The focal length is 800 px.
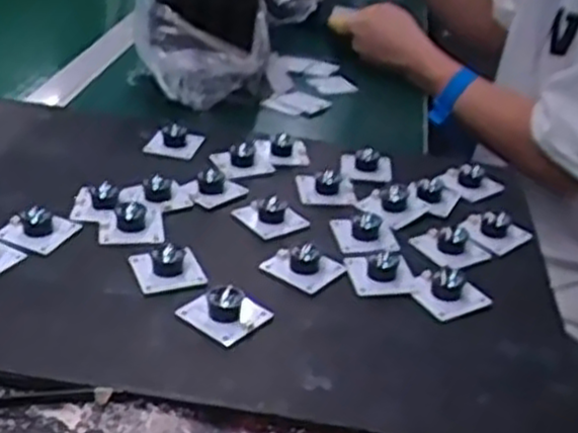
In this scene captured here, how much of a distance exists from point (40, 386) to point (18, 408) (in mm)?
17

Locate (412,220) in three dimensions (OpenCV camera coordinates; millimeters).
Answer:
(94, 3, 609)

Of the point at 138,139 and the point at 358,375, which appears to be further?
the point at 138,139

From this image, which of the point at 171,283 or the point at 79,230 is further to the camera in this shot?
the point at 79,230

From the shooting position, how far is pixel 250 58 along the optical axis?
776 millimetres

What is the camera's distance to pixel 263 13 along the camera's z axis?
0.928 meters

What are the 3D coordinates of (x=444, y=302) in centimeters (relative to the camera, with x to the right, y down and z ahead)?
(10.1, 5.6, 51.8)

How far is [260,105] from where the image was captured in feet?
2.702

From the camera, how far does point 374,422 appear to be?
42.1 centimetres

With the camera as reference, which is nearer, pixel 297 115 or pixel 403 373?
pixel 403 373

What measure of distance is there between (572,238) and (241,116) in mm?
366

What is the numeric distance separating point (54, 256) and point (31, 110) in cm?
25.7

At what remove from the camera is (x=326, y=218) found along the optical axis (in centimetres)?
60.9

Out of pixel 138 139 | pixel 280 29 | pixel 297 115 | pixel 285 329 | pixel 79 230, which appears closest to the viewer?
pixel 285 329

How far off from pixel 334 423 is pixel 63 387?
0.147 m

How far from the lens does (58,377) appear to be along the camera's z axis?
0.433 metres

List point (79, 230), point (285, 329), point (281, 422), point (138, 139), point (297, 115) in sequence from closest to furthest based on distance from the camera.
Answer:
point (281, 422) < point (285, 329) < point (79, 230) < point (138, 139) < point (297, 115)

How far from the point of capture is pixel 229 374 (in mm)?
444

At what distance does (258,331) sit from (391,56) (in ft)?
1.790

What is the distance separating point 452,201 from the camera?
67.5 centimetres

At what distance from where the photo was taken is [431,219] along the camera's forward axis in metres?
0.621

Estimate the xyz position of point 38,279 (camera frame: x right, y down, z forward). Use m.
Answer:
(-0.161, 0.041, 0.508)

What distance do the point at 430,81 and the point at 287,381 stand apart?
56.7 centimetres
